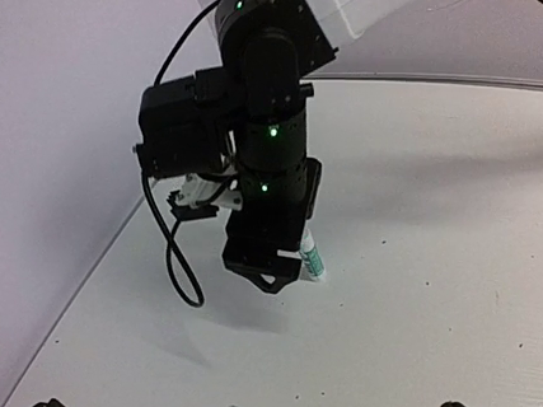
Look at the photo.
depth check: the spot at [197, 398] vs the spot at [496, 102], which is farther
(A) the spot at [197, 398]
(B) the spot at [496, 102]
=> B
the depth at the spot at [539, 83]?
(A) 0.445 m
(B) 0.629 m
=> B
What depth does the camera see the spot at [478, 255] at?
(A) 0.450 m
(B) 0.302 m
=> A
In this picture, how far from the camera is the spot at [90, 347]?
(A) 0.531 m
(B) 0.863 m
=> A
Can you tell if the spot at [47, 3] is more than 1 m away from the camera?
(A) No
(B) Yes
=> A
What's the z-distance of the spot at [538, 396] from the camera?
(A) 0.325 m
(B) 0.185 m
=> A
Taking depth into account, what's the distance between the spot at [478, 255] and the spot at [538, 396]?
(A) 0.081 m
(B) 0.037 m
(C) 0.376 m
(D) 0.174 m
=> D
